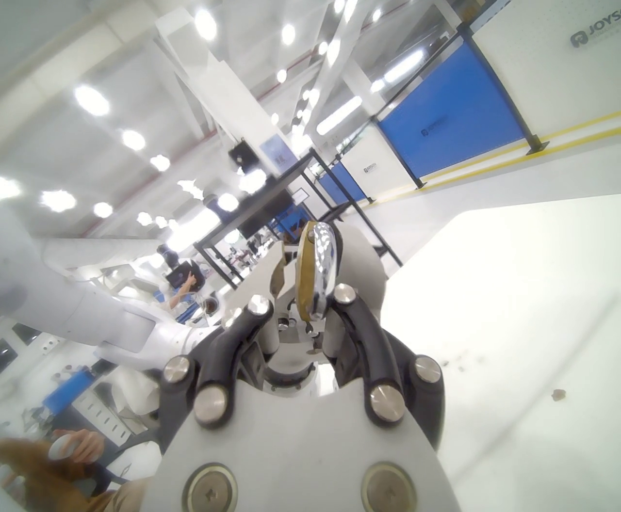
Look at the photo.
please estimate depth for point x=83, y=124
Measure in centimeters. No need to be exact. 320
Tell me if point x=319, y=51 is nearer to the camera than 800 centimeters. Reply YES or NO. YES.
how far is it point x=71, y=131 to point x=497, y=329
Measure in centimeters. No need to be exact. 504
